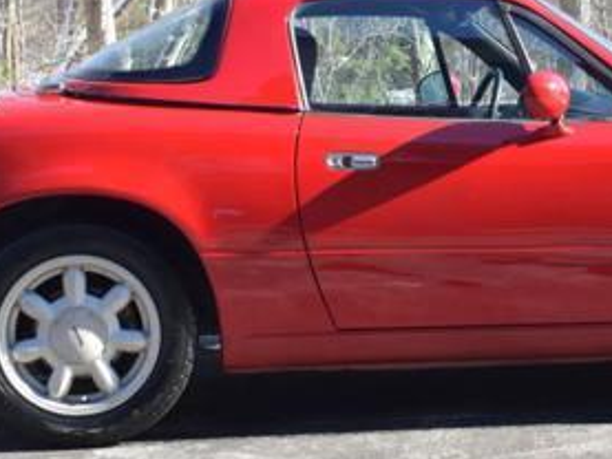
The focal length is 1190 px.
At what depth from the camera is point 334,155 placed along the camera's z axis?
3.65m

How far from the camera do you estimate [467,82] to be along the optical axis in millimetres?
3804

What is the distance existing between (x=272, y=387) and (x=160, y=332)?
0.78 m

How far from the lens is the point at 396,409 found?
4076 mm

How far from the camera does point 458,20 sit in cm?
387

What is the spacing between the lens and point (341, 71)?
3.81m

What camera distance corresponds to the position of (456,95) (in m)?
3.79

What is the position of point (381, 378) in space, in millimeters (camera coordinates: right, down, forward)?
(283, 556, 4485)

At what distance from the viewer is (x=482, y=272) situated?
12.0ft

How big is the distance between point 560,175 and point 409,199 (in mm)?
476

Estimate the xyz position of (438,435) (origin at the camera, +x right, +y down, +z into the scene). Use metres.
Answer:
(0.42, 0.65, 3.77)

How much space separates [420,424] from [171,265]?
95 centimetres

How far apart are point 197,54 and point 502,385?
1.61m

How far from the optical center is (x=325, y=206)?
12.0ft

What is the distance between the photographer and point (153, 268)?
3.74 m

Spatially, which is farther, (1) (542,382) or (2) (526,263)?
(1) (542,382)

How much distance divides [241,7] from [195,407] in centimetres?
138

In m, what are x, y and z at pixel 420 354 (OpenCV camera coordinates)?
(0.36, 0.39, 3.77)

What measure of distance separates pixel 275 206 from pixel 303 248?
0.51 ft
